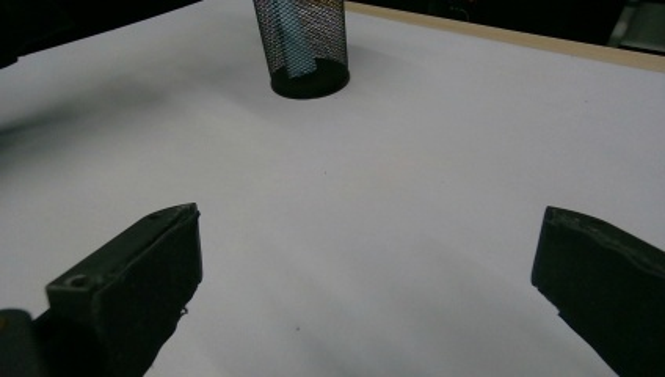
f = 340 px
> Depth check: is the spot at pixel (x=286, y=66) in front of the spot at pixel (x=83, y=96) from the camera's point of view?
yes
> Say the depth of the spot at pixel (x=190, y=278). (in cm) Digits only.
8.3
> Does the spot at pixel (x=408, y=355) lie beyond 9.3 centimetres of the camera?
yes
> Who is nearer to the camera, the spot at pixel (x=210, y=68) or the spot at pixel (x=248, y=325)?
spot at pixel (x=248, y=325)
